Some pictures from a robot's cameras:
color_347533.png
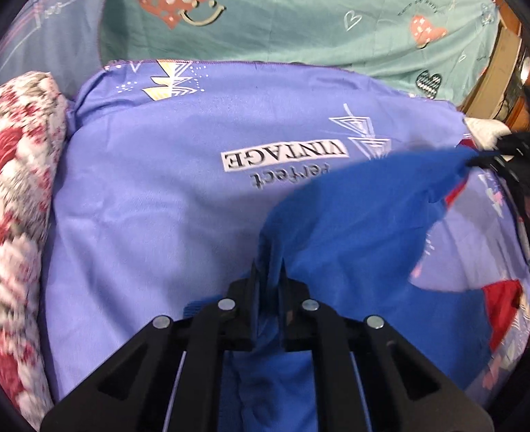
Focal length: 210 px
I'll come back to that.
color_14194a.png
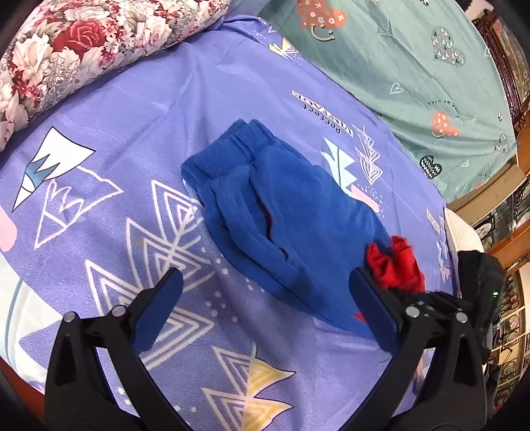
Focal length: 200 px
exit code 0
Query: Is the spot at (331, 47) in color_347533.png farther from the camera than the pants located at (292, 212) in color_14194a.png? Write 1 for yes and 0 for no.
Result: 1
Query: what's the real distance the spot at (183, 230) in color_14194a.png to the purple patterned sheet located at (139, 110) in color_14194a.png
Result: 6.8 inches
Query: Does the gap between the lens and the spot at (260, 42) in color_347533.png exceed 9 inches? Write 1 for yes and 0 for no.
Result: 1
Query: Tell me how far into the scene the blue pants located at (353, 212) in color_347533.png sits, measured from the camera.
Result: 7.3 inches
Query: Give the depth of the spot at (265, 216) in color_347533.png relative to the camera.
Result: 8.9 inches
